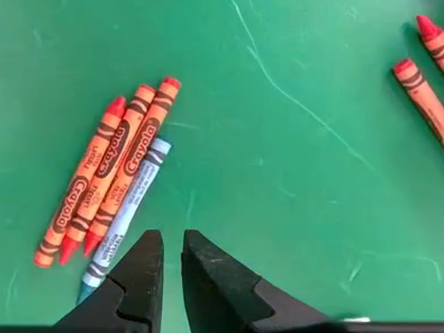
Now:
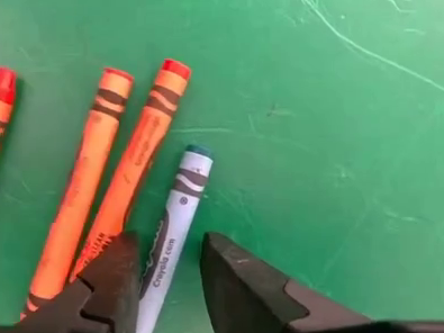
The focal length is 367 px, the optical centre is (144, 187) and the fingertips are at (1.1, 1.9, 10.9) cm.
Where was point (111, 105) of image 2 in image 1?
[143, 107]
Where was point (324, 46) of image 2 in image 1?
[261, 86]
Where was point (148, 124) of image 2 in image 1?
[157, 118]
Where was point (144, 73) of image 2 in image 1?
[153, 82]
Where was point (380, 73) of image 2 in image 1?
[290, 107]
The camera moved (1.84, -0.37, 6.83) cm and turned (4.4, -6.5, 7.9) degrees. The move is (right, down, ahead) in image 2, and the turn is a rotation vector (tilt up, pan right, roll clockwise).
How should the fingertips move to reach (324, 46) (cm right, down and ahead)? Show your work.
Match in image 1: (261, 86)
Lens distortion: small
With the camera's turn undone = (261, 86) rotated by (-4.4, 6.5, -7.9) degrees = (292, 94)
Disparity in y = 94 − 46 = 48 px
Pixels from centre = 94 − 187 = -93 px
Depth = (focal length × move down − pixels from centre × move ahead) / disparity = (367 × (-0.37) − (-93) × 6.83) / 48 = (-135.79 − (-635.19)) / 48 = 499.4 / 48 = 10.4 cm
Right of the camera = (x − centre x) × depth / focal length = (324 − 144) × 10.4 / 367 = 5.1 cm
Down from the camera = (y − centre y) × depth / focal length = (46 − 187) × 10.4 / 367 = -4.0 cm
Offset = (right, down, depth) − fingertips = (5.1, -4.0, 10.4) − (1.1, 1.9, 10.9) = (4.0, -5.9, -0.5) cm
Between the fingers? no
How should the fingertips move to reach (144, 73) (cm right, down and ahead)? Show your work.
Match in image 1: (153, 82)
Lens distortion: small
With the camera's turn undone = (153, 82) rotated by (-4.4, 6.5, -7.9) degrees = (182, 108)
Disparity in x = 182 − 144 = 38 px
Pixels from centre = 182 − 144 = 38 px
Depth = (focal length × move right − pixels from centre × move ahead) / disparity = (367 × 1.84 − 38 × 6.83) / 38 = (675.28 − 259.54) / 38 = 415.74 / 38 = 10.9 cm
Right of the camera = (x − centre x) × depth / focal length = (144 − 144) × 10.9 / 367 = 0.0 cm
Down from the camera = (y − centre y) × depth / focal length = (73 − 187) × 10.9 / 367 = -3.4 cm
Offset = (right, down, depth) − fingertips = (0.0, -3.4, 10.9) − (1.1, 1.9, 10.9) = (-1.1, -5.3, 0.0) cm
Between the fingers? no
